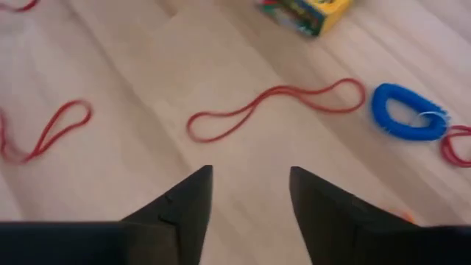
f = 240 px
Is the gripper's aim off the flat-lying yellow-and-green crayon box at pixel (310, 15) by no more than 4.3 cm?
=> No.
Approach-axis distance from fingertips to the flat-lying yellow-and-green crayon box, please. In centimetres, please. Roughly is fine.
=> 13
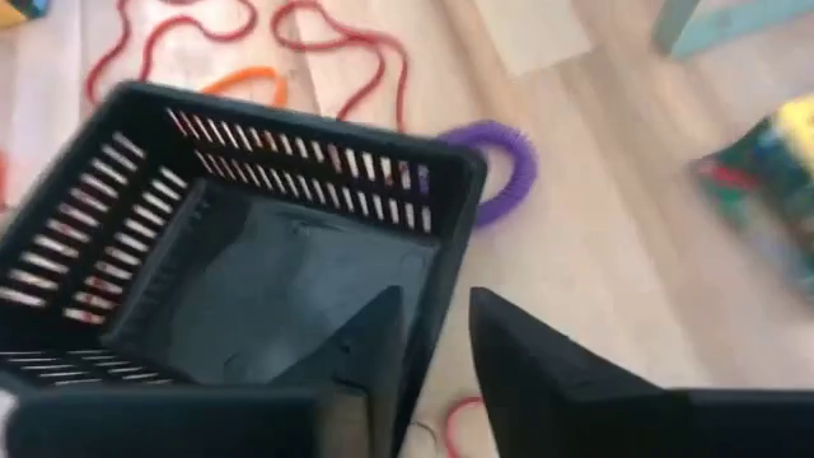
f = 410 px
Approach-axis distance from fingertips to the purple coil, please. In centimetres, please. Roughly is fine.
=> 10
